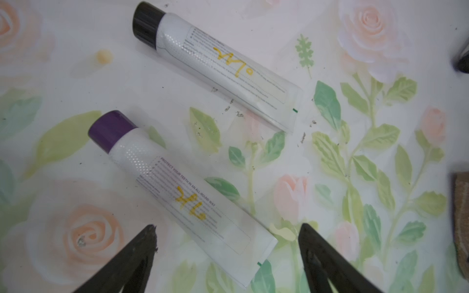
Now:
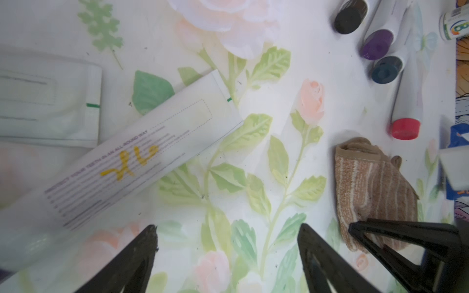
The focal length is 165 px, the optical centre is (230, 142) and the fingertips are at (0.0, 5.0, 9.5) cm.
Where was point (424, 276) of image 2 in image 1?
out of view
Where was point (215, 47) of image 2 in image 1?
[363, 72]
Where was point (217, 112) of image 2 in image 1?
[361, 117]
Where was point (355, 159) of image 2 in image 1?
out of view
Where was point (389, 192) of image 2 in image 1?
out of view
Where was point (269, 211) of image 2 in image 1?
[393, 208]
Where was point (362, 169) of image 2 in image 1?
out of view
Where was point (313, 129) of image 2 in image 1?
[434, 149]
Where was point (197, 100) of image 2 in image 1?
[349, 106]
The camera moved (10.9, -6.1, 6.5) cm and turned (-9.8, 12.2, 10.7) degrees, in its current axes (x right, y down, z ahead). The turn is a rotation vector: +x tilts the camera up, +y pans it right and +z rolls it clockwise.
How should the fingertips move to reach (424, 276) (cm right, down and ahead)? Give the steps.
Match in image 1: out of view, so can't triangulate
Depth by eye ~ 15.2 cm
Right of the camera ~ 18.0 cm
Down from the camera ~ 11.6 cm
Offset = (right, down, depth) - fingertips = (18.0, 11.6, 15.2) - (0.0, 5.0, 9.5) = (18.0, 6.6, 5.7) cm
If I closed now, would that point be between the fingertips? no
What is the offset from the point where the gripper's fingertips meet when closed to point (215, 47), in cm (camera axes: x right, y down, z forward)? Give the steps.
Match in image 1: (363, 72)
Lens distortion: small
Without the rotation = (363, 72) rotated by (9.8, -12.2, -10.7) degrees = (306, 27)
Parallax in x = 306 - 215 = 91 px
Pixels from centre = 306 - 230 = 76 px
Depth = (focal length * move right - pixels from centre * move ahead) / parallax = (165 * 10.9 - 76 * 6.5) / 91 = (1798.5 - 494) / 91 = 1304.5 / 91 = 14.3 cm
Right of the camera ~ -1.4 cm
Down from the camera ~ -7.7 cm
Offset = (right, down, depth) - fingertips = (-1.4, -7.7, 14.3) - (0.0, 5.0, 9.5) = (-1.4, -12.7, 4.8) cm
If I closed now, would that point be between the fingertips? no
